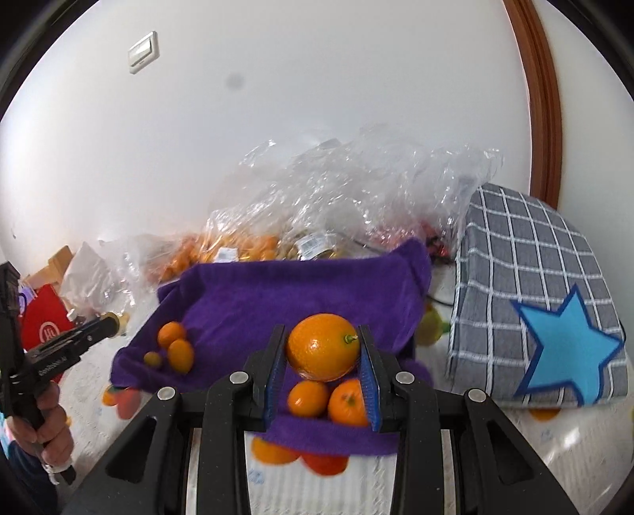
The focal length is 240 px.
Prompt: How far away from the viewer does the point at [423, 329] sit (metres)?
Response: 0.240

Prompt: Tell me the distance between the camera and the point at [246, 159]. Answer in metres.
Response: 0.314

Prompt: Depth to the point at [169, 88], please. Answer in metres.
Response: 0.325

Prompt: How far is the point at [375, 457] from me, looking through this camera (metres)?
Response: 0.143

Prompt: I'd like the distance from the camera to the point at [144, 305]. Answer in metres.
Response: 0.370

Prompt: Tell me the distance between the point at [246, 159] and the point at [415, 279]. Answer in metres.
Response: 0.278

